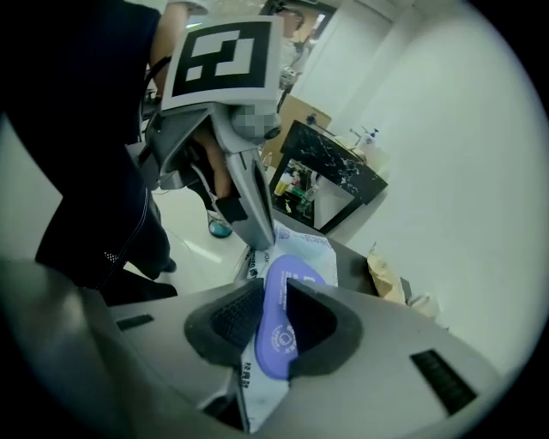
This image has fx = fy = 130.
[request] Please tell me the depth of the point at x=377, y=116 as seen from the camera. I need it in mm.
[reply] The depth of the point at x=377, y=116 is 687 mm.
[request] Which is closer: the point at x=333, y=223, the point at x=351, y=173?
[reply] When the point at x=333, y=223 and the point at x=351, y=173 are compared by distance to the camera, the closer is the point at x=351, y=173.
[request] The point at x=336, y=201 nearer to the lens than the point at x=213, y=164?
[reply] No.
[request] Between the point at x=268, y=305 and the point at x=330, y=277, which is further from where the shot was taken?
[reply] From the camera's viewpoint, the farther of the point at x=330, y=277 and the point at x=268, y=305 is the point at x=330, y=277.
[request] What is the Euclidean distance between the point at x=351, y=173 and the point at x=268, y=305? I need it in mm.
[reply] A string stretched from the point at x=351, y=173 to the point at x=268, y=305 would measure 579 mm.
